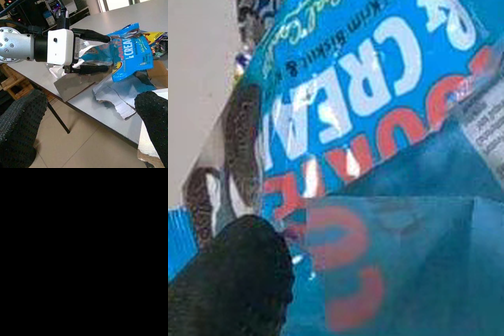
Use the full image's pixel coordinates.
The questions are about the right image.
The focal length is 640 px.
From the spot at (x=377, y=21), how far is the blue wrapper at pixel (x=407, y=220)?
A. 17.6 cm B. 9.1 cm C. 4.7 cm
C
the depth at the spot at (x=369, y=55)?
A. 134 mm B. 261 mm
A
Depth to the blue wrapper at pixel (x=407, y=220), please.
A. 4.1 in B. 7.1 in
A
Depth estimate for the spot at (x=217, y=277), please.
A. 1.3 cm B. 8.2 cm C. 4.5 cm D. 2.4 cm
B
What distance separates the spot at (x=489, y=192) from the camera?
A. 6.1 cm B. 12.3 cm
B
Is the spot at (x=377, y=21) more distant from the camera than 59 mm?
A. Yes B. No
A
